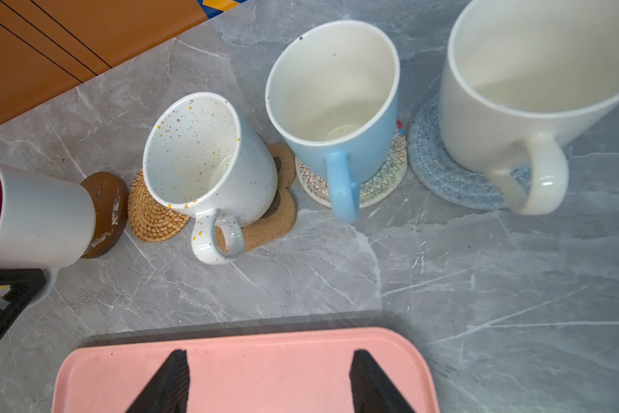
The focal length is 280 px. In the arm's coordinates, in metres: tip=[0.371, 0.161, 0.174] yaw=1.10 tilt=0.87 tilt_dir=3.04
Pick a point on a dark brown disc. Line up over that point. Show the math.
Dark brown disc: at (106, 215)
Spot straight below the gripper: (343, 329)
Gap right in the picture ≈ -0.286 m
Gap up in the picture ≈ 0.119 m
Picture right, in the arm's axes = (cos(yaw), sin(yaw)) = (cos(1.10), sin(1.10)) = (0.454, 0.891)
Picture up, in the arm's axes = (-sin(yaw), cos(yaw)) = (-0.891, 0.454)
Move = gap right × picture right + gap up × picture up = -0.286 × (0.454, 0.891) + 0.119 × (-0.891, 0.454) = (-0.236, -0.201) m
Target = tip + move = (0.371, 0.161) + (-0.236, -0.201) = (0.135, -0.040) m
Distance to move = √((-0.236)² + (-0.201)²) = 0.310 m
Lined up before moving (within 0.02 m)? 0.310 ≥ 0.02, so no
